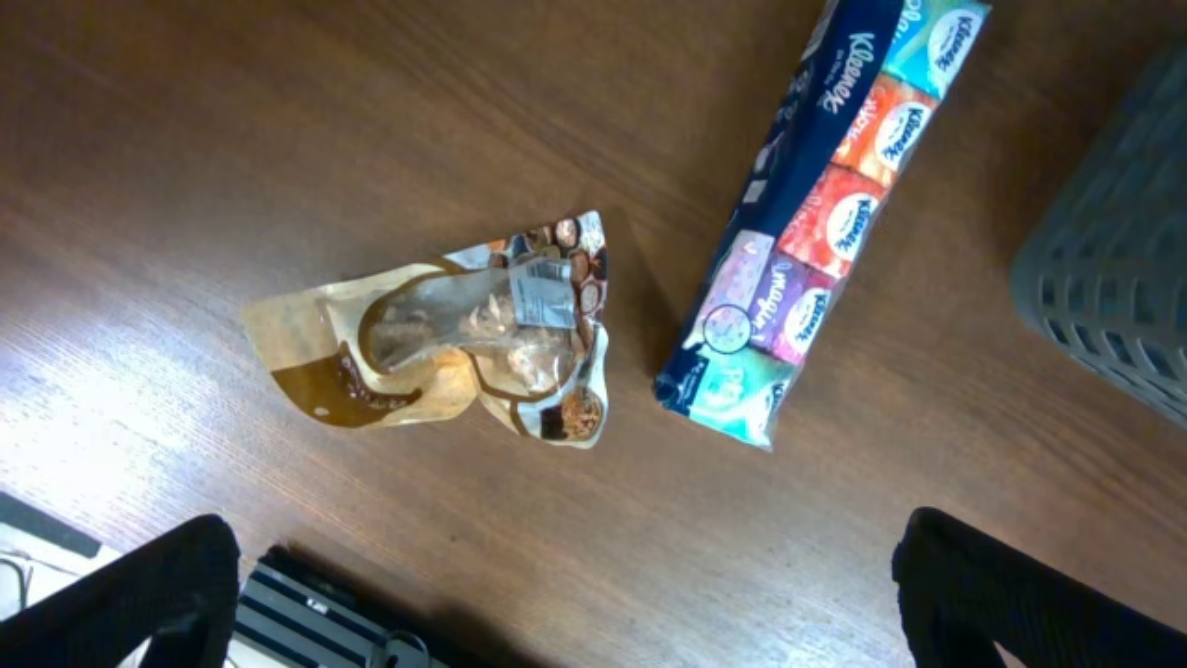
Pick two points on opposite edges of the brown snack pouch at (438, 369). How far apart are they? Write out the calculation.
Real size: about 17.7 cm
Opposite edges: (298, 407), (601, 326)
Size in the image = sqrt((601 - 298)^2 + (407 - 326)^2) = 314 px
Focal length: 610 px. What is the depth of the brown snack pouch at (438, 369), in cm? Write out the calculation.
Distance from the camera = focal length * real size / size in the image = 610 * 17.7 / 314 = 34.4 cm
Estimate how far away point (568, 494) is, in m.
0.408
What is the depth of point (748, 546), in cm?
41.2
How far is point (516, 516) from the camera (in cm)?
41.0
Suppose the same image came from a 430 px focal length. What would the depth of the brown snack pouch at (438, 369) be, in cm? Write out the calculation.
Distance from the camera = focal length * real size / size in the image = 430 * 17.7 / 314 = 24.2 cm
